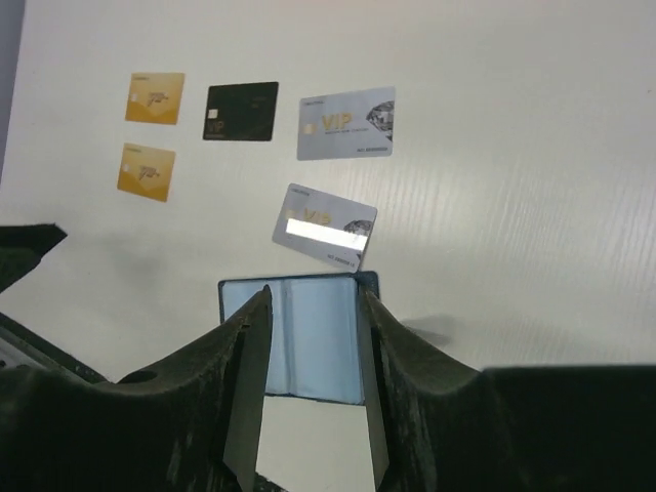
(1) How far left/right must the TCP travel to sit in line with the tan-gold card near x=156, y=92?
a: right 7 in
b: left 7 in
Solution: b
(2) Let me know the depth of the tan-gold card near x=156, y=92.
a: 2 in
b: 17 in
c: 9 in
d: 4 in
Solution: b
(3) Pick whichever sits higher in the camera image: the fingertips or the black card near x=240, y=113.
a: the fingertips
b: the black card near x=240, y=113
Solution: b
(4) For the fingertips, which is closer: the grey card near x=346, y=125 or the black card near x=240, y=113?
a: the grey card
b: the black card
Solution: a
